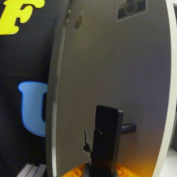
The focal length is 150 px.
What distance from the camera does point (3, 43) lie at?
539 mm

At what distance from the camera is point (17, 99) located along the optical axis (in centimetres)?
53.0

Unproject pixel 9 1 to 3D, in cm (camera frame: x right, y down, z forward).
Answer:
(-40.6, -50.9, 55.2)

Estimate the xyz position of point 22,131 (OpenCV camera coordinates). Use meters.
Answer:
(-0.262, 0.184, 0.526)

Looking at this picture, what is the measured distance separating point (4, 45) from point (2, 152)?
51.7 centimetres

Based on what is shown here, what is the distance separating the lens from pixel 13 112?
528 mm

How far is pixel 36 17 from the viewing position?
21.60 inches

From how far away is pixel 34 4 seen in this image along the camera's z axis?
0.552 metres

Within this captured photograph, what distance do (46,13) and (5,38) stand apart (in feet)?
0.688

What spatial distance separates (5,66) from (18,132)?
0.301 m

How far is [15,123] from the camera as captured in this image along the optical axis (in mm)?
526

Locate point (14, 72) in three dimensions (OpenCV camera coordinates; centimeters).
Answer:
(-28.9, -7.7, 53.4)

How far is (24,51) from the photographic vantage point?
53.7cm

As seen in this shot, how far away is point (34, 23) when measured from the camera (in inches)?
21.52

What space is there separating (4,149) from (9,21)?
64.0 centimetres

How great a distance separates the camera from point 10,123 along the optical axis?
52.5 centimetres
